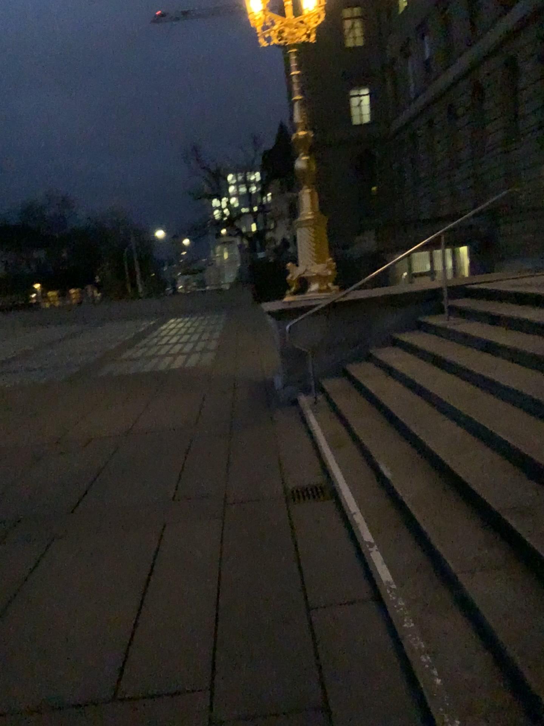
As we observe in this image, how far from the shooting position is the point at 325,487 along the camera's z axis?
427cm

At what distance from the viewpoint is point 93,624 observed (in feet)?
9.38

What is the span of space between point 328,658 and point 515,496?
1163 mm

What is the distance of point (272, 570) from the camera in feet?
10.5

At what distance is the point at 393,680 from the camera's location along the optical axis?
229 cm

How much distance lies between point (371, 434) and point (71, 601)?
98.0 inches

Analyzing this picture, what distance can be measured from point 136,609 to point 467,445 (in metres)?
2.06

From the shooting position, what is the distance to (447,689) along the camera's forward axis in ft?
6.78

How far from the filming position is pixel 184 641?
267 cm

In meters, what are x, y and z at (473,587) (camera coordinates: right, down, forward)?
(0.82, 0.93, 2.44)

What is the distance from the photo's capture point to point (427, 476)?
354 centimetres

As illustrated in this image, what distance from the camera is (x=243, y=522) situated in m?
3.83

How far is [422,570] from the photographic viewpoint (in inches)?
111

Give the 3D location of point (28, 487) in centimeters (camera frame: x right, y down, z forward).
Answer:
(-189, 103, 472)

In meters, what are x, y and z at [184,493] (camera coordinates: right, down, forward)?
(-0.63, 1.00, 4.37)

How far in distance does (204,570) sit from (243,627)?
0.58 metres
